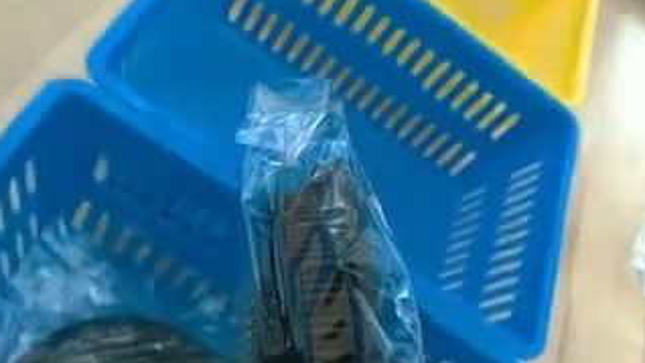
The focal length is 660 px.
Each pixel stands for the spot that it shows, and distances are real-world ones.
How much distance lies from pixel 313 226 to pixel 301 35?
7.21 inches

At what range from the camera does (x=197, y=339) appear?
0.637 ft

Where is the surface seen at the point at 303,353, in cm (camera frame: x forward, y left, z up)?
(8.7, 0.3, -2.3)

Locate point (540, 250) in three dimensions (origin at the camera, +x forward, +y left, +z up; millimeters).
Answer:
(221, -71, -23)

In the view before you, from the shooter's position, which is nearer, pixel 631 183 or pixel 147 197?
pixel 147 197

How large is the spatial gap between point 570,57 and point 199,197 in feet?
0.603

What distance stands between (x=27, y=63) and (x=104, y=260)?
77 mm

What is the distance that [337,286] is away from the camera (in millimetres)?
87

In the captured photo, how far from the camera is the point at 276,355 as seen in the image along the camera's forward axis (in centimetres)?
9.3

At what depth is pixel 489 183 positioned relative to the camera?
0.272 meters

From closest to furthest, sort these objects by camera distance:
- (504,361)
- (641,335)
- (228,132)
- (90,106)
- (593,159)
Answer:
(90,106) < (504,361) < (228,132) < (641,335) < (593,159)

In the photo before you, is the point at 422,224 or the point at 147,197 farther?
the point at 422,224

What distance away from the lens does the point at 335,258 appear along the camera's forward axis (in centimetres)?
8.9

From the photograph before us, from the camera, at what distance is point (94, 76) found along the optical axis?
0.163 metres

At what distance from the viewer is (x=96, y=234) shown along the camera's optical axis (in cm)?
19.4

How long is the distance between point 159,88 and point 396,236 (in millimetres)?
107

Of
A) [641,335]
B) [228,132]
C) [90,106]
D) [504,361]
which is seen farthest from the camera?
[641,335]

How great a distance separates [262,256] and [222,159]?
0.076m

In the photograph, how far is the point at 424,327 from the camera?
0.181 m

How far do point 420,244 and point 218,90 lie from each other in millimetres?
100

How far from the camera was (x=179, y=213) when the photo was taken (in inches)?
7.06

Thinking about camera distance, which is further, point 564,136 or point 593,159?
point 593,159

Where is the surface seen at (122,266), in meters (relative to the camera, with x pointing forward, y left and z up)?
(0.196, 0.061, -0.026)
